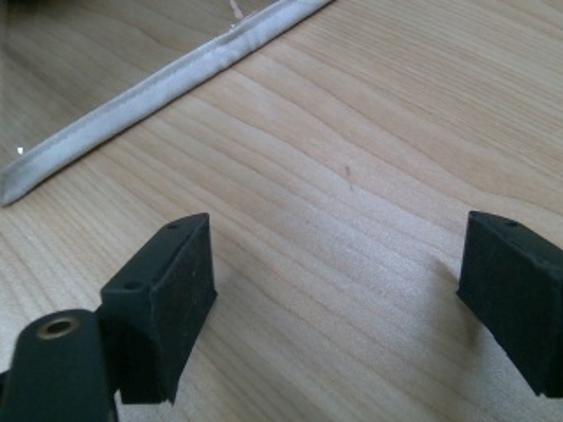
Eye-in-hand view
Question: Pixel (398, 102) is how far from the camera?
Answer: 139 mm

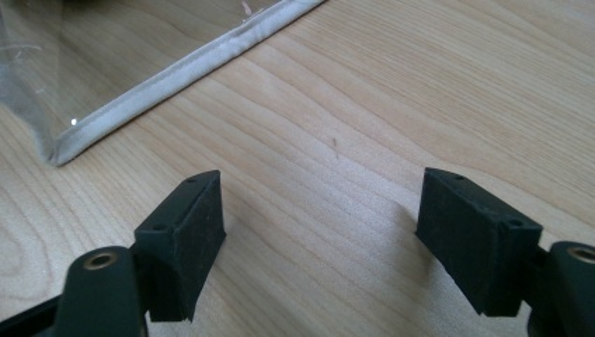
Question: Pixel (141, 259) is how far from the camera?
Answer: 61 mm

